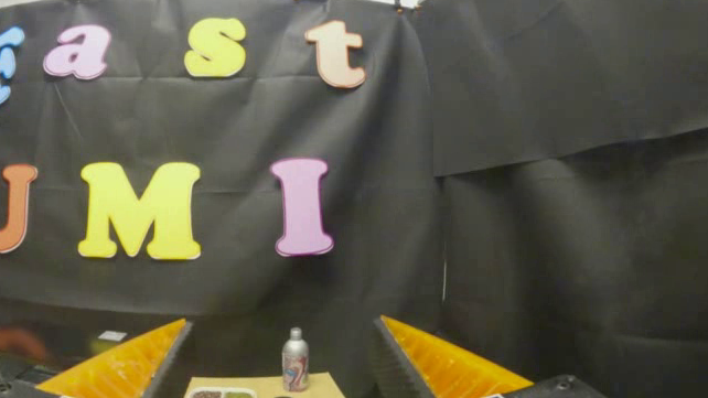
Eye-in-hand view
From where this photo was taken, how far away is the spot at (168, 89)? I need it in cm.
90.3
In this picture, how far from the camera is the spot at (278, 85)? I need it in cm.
102.6
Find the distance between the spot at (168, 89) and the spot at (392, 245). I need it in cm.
87.3
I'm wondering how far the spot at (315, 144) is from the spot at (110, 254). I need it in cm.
70.3
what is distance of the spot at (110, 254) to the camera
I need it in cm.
79.5
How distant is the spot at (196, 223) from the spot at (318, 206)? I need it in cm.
35.2
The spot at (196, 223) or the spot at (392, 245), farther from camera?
spot at (392, 245)
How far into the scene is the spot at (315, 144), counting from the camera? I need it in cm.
104.5
